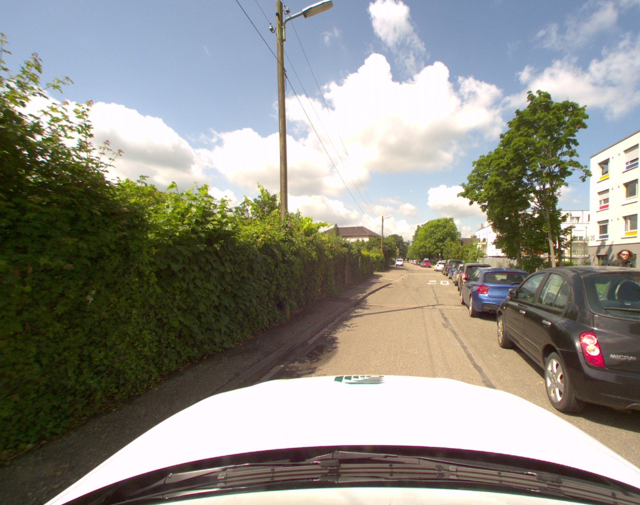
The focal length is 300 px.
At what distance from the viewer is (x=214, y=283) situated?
4784 mm

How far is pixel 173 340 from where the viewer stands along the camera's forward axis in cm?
419

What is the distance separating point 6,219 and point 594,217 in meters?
38.6

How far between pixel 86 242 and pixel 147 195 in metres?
0.83

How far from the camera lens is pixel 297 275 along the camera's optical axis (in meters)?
7.34

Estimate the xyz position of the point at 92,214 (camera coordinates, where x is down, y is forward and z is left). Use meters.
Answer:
(-0.33, 3.01, 2.01)

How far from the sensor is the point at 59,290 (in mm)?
2917

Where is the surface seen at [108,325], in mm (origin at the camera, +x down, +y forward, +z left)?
(731, 3329, 2104)

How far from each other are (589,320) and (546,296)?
105 cm

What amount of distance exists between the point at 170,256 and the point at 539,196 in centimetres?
2500

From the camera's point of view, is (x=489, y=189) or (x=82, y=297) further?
(x=489, y=189)

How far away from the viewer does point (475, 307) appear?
783cm

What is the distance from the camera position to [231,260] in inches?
210

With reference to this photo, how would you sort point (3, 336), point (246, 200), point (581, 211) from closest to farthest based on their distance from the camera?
point (3, 336) → point (246, 200) → point (581, 211)

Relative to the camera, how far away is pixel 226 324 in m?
5.20

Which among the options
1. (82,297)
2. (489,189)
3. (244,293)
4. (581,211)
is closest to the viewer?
(82,297)

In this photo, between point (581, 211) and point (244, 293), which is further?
point (581, 211)

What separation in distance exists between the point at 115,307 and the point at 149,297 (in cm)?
44

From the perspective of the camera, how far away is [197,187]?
191 inches

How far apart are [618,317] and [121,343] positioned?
4.92 m

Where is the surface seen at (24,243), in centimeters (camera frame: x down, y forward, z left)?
(-6, 265, 226)

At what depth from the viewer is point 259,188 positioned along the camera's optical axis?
359 inches

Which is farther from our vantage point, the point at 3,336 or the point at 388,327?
the point at 388,327
